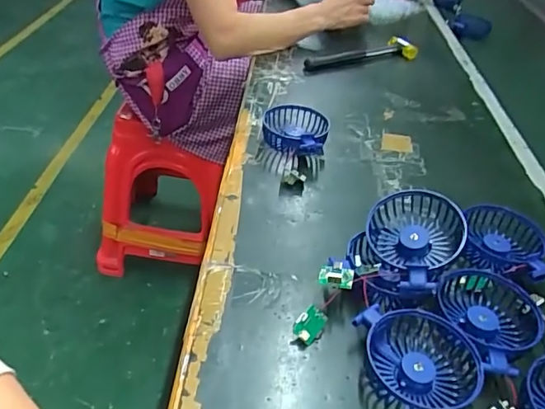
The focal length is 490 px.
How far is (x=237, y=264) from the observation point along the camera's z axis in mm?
480

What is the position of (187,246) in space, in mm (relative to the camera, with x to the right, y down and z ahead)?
(-213, 105, 1234)

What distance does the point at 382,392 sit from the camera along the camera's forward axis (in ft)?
1.273

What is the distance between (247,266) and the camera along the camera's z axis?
47.9cm

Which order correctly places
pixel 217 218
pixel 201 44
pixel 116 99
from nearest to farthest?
pixel 217 218 → pixel 201 44 → pixel 116 99

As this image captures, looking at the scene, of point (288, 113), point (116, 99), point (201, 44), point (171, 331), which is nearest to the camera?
point (288, 113)

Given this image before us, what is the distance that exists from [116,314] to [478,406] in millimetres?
1031

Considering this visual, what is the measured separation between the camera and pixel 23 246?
1.398 m

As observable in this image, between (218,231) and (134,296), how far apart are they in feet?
2.785

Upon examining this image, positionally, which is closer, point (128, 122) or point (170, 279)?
point (128, 122)

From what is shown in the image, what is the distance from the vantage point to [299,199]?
1.877ft

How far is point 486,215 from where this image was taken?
54.2 centimetres

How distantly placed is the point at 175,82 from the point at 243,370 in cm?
69.6

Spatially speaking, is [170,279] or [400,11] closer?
[400,11]

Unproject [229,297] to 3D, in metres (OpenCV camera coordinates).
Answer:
(-0.039, 0.085, 0.449)

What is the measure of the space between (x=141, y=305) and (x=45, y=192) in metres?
0.510

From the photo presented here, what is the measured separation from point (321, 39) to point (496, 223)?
1.883ft

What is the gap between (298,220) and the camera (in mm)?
545

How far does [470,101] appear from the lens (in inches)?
32.10

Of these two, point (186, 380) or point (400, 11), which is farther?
point (400, 11)

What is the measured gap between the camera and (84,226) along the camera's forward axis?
138.6 cm

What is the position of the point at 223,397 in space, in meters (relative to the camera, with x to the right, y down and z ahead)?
(-0.037, 0.147, 0.376)

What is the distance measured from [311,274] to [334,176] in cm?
17.1
